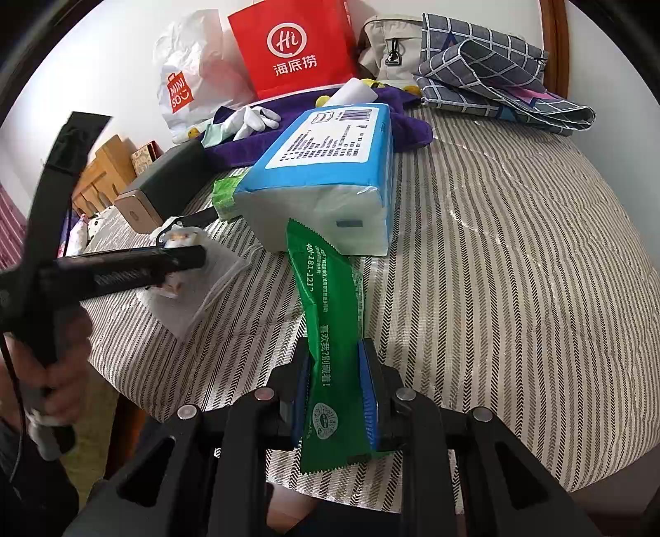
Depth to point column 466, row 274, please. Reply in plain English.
Maybe 6 inches.

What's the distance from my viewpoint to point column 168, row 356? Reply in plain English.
Its depth is about 6 inches.

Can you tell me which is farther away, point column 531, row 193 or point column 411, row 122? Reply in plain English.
Point column 411, row 122.

